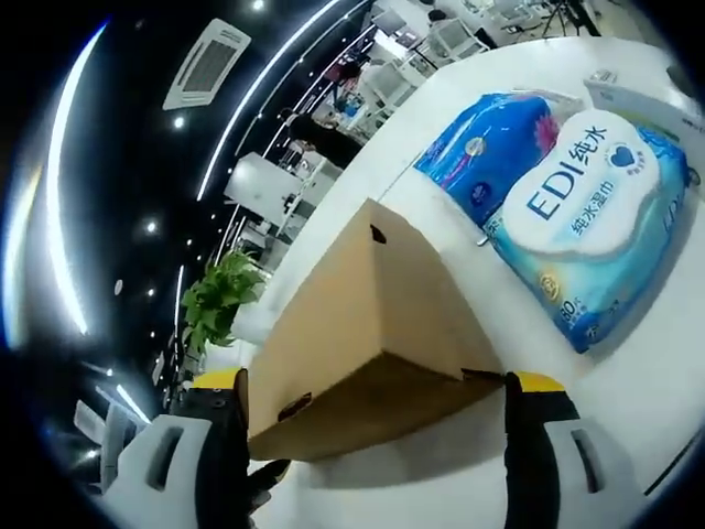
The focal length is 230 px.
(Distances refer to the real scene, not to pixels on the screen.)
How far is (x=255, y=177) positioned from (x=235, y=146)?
101.1 cm

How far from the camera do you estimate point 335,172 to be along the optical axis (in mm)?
3139

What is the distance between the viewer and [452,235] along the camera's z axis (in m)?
0.224

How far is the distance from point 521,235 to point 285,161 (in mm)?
6453

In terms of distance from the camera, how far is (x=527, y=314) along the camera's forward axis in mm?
126

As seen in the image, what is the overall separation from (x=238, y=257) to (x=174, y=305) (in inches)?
243.03

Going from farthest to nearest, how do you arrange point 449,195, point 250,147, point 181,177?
point 250,147, point 181,177, point 449,195

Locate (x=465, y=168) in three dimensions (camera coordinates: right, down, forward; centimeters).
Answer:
(7.5, -8.0, 16.2)

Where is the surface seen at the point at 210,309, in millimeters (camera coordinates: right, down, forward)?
(-484, 121, 573)

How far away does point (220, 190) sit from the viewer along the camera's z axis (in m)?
4.607

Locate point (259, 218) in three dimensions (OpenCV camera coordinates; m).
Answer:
(-2.884, -1.299, 5.420)

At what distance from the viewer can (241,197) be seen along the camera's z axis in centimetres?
491.9

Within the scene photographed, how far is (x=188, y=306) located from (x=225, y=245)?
5.856 m

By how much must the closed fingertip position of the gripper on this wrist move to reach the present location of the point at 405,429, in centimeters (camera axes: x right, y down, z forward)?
(1.4, 5.9, 0.8)

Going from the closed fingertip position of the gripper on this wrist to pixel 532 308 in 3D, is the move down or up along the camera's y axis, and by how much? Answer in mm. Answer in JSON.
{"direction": "up", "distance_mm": 30}

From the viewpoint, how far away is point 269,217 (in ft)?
17.288

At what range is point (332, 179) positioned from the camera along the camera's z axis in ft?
9.922

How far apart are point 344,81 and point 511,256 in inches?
134.59

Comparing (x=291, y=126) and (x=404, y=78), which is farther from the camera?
(x=291, y=126)

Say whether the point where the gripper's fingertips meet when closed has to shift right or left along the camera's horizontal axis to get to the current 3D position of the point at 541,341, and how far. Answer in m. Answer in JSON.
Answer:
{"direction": "right", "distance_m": 0.093}

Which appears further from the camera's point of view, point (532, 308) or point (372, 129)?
point (372, 129)

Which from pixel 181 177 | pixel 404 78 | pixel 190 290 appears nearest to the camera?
pixel 190 290

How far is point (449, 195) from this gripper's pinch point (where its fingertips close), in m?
0.132

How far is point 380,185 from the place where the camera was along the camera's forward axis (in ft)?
1.544

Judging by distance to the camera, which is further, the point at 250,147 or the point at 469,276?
the point at 250,147

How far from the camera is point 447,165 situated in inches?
6.97

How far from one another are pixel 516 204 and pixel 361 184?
21.25 inches
